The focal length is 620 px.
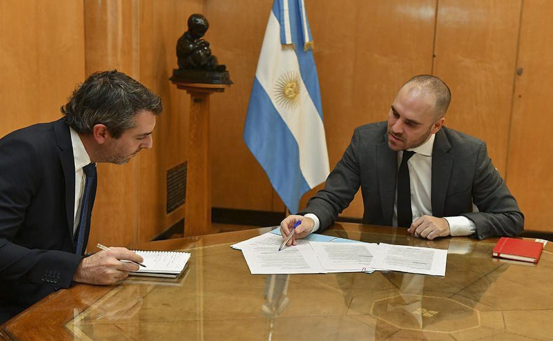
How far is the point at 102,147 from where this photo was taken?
2.02 m

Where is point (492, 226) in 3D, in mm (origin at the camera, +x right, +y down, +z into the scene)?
(832, 216, 2380)

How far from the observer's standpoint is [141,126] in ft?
6.62

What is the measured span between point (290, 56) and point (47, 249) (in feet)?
8.79

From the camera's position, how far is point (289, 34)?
4198mm

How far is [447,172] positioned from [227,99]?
262 centimetres

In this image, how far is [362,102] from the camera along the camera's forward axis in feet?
15.6

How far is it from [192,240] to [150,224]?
6.97 feet

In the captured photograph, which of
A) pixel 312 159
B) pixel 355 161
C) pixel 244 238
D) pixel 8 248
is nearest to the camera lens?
pixel 8 248

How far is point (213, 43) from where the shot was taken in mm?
4842

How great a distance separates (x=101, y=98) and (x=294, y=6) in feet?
8.29

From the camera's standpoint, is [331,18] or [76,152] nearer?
[76,152]

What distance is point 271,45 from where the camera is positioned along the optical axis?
13.8ft

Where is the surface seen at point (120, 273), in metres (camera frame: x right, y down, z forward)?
(-0.44, 0.29, 1.75)

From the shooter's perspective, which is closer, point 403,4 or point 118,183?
point 118,183

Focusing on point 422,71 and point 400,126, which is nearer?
point 400,126

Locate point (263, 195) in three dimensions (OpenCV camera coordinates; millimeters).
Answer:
(-105, 207, 5035)

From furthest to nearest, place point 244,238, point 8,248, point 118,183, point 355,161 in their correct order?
point 118,183, point 355,161, point 244,238, point 8,248

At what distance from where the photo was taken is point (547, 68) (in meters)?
4.48

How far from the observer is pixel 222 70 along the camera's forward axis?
406 centimetres

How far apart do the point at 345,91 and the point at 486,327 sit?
11.0 feet

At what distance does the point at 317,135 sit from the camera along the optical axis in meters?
4.49

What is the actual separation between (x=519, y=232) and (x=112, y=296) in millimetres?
1646
